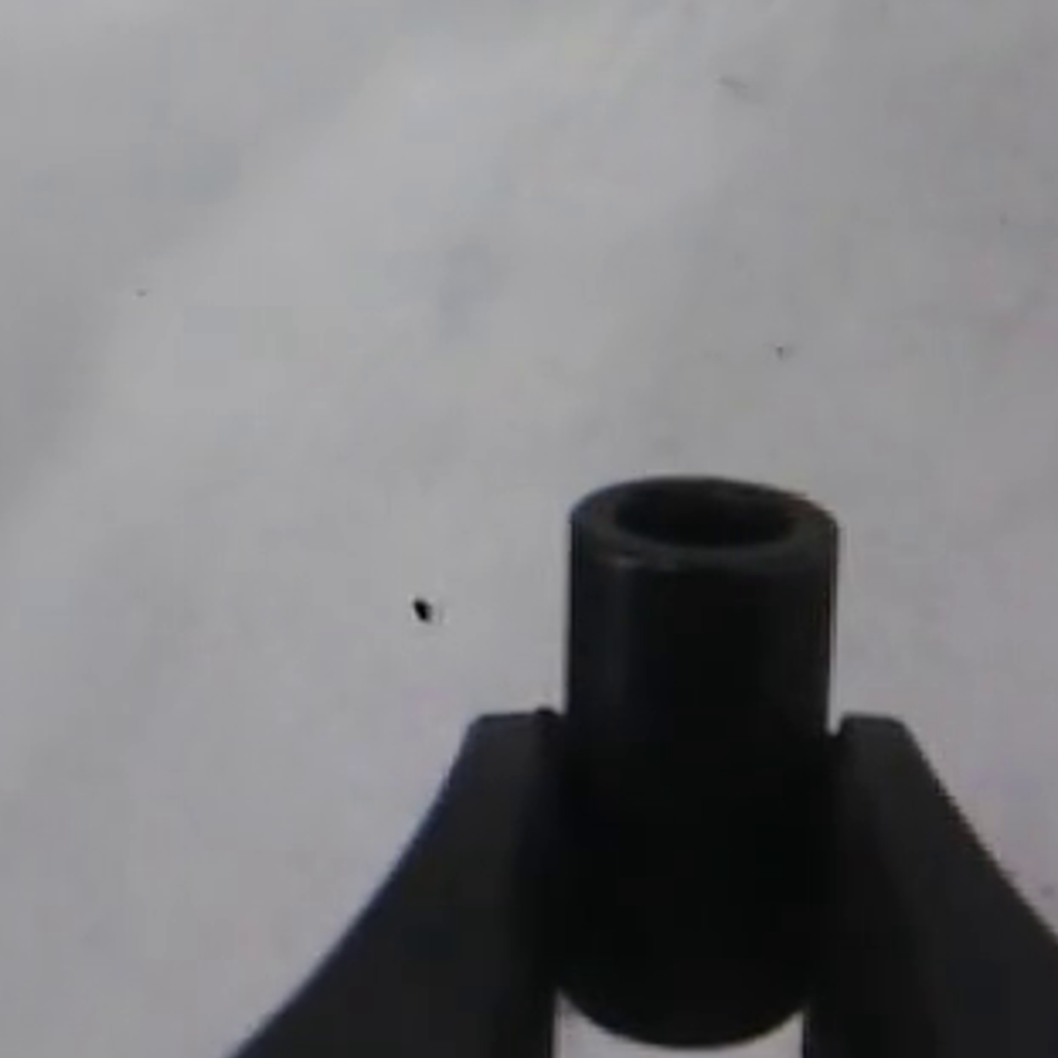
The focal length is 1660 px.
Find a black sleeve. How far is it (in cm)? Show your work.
Pixel: (702, 678)
Edges: (678, 1046), (707, 479)
Size in the image = √((707 - 678)² + (1046 - 479)²) = 568 px
Actual size ≈ 3.9 cm
Depth = focal length · actual size / size in the image = 1660 · 3.9 / 568 = 11.4 cm
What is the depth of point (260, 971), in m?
0.24
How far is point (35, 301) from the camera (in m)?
0.30
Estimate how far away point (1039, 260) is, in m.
0.21
